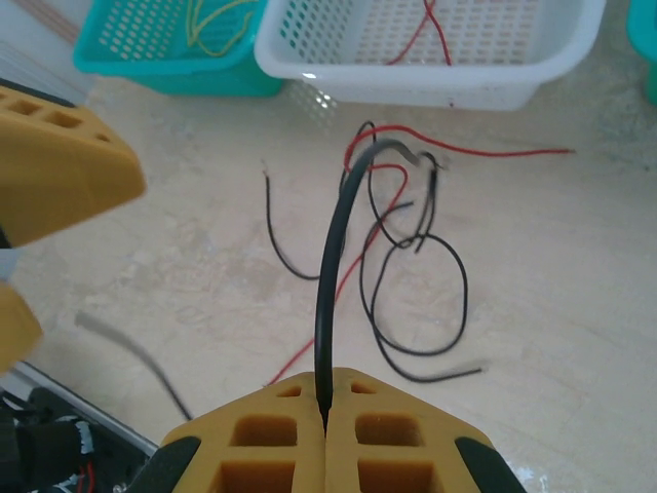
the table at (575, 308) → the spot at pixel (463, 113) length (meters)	0.199
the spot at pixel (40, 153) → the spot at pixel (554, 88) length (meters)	0.388
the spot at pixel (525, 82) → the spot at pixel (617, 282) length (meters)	0.167
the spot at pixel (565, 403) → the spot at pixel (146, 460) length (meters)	0.395
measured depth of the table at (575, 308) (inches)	12.1
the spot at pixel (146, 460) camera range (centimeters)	41.4
